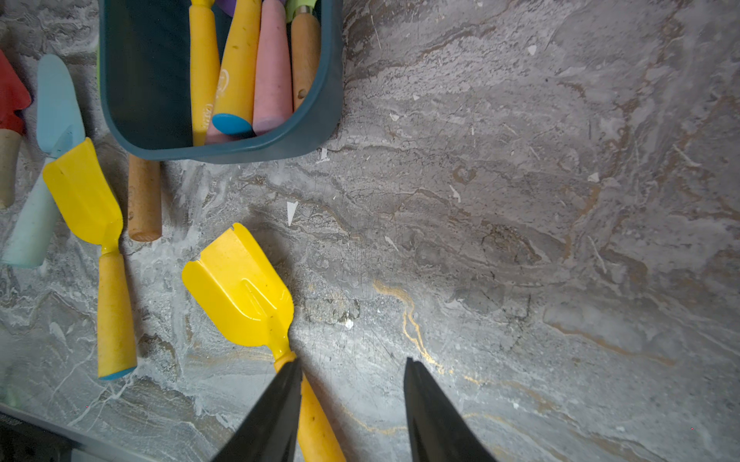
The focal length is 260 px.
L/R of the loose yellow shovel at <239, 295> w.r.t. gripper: Left
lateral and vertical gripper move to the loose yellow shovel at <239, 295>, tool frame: 9.6 cm to the left and 5.5 cm down
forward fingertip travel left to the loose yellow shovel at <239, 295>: 10.4 cm
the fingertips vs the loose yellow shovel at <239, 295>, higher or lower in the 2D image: Lower
